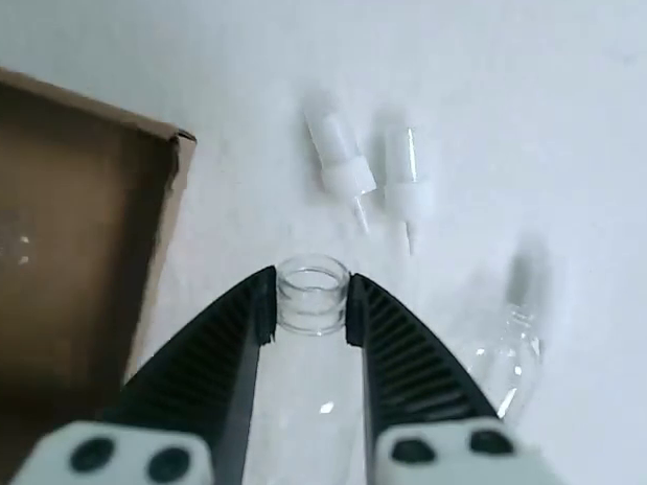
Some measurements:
Question: 20 inches — is the point at <191, 316> closer than that to the camera? Return a boolean.
Answer: True

Question: How far back from the lens is the point at <575, 229>?
Answer: 10.2 inches.

Question: I'd like the distance from the camera to the point at <69, 134>.
Answer: 8.5 inches.

